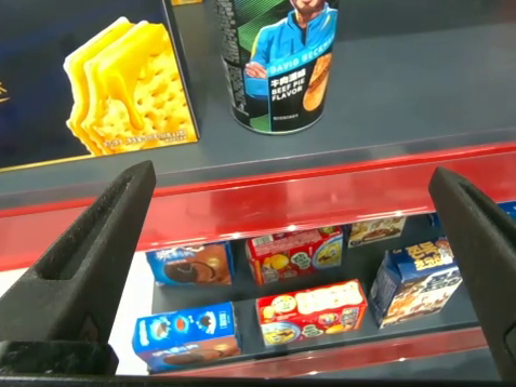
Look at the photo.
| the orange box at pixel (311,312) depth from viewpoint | 0.461 meters |
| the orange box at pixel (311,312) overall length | 0.144 meters |
